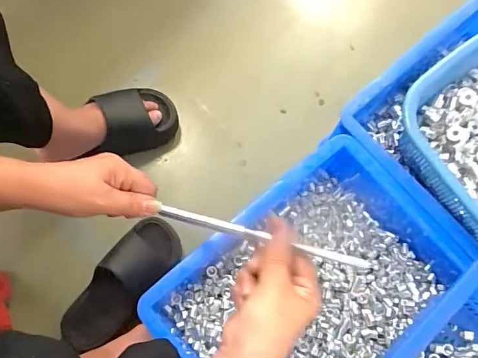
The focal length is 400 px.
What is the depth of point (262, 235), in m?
0.363
